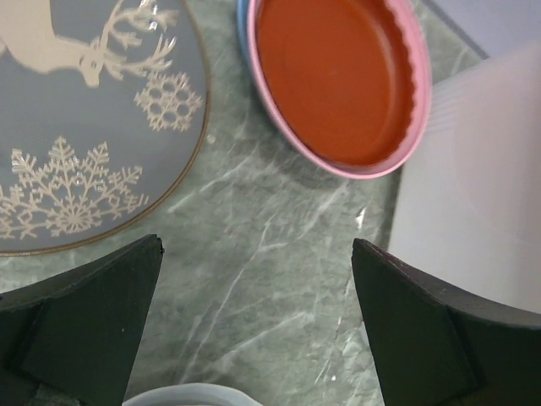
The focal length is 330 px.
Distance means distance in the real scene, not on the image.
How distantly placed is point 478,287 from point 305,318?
14.6cm

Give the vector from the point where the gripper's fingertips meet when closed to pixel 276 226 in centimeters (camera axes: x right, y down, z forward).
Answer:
(1.3, 0.1, 14.7)

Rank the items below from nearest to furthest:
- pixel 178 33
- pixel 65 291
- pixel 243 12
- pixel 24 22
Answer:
pixel 65 291
pixel 24 22
pixel 178 33
pixel 243 12

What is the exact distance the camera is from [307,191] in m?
0.314

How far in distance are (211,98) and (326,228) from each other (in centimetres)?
16.1

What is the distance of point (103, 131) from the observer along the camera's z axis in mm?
210

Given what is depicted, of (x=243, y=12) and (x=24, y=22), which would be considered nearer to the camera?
(x=24, y=22)

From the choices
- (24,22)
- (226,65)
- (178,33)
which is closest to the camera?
(24,22)

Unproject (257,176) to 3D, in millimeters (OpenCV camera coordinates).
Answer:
(-10, -25, 287)

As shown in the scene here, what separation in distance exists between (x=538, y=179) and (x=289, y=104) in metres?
0.185

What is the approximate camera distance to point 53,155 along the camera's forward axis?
197 mm

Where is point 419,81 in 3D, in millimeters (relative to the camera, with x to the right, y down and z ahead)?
(146, -120, 319)

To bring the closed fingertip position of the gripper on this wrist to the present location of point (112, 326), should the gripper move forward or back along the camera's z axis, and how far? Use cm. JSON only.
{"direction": "back", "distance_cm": 4.6}

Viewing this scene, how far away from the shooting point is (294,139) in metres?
0.236

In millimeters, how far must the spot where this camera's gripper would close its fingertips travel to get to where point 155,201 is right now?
97

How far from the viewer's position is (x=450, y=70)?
437 mm

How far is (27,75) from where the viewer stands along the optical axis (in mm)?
192

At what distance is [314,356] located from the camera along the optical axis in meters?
0.314

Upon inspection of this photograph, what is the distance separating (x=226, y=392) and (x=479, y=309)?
0.657 feet

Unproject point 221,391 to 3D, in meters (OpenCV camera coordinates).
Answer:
(-0.033, 0.126, 0.222)

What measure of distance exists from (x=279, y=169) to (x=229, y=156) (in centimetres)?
4.9

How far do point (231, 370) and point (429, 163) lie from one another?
0.263 m

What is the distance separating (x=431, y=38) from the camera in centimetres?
41.9

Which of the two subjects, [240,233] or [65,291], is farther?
[240,233]

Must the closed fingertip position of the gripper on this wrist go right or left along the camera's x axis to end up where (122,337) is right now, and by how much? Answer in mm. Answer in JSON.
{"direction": "left", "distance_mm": 43}

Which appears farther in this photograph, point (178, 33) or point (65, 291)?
point (178, 33)

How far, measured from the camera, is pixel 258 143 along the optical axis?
28.8 centimetres
